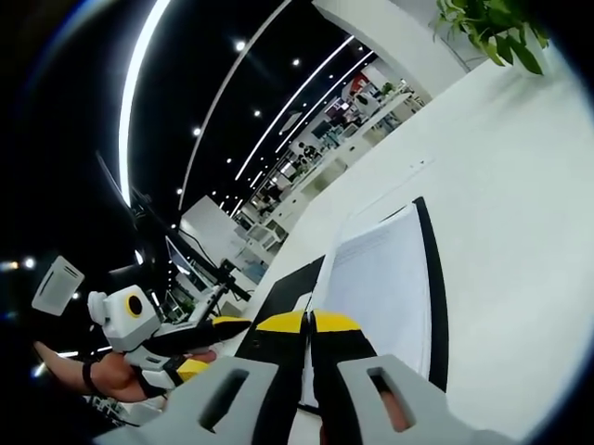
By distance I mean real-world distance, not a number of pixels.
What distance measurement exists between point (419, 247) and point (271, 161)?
590.5 centimetres

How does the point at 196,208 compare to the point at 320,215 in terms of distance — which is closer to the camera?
the point at 320,215

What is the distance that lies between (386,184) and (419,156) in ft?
0.376

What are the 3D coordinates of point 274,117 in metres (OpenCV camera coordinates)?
(-0.804, -2.959, 4.646)

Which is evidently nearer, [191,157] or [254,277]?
[191,157]

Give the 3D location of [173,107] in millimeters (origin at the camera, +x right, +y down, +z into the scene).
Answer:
(-2003, -1840, 2075)

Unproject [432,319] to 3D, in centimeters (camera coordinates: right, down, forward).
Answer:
(11.6, 8.3, 13.5)

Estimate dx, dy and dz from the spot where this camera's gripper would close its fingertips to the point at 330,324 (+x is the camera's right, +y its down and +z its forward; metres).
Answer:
(0.009, -0.013, -0.035)

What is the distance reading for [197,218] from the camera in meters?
4.479

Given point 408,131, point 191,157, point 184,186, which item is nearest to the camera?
point 408,131

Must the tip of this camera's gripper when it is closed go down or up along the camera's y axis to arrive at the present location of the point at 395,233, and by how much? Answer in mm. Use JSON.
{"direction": "up", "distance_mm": 53}

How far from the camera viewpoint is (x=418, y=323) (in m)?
0.138

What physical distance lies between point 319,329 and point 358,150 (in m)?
2.343

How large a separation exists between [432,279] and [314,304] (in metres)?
0.200

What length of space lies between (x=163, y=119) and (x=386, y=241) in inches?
133.48

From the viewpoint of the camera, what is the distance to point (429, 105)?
620 mm

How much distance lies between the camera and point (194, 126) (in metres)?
2.652

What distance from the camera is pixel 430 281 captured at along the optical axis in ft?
0.553

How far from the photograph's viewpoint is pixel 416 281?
0.177 m

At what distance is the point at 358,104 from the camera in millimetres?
3645

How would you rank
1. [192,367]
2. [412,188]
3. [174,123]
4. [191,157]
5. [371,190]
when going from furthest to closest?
[191,157], [174,123], [371,190], [412,188], [192,367]

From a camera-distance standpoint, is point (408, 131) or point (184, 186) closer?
point (408, 131)

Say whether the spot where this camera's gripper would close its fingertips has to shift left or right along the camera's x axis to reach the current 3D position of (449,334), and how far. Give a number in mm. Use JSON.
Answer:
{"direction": "right", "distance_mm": 116}

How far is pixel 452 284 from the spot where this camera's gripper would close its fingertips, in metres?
0.139

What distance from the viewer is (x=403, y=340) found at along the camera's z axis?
13.6 centimetres

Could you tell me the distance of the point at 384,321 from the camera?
0.566ft

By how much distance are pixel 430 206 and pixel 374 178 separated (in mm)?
333
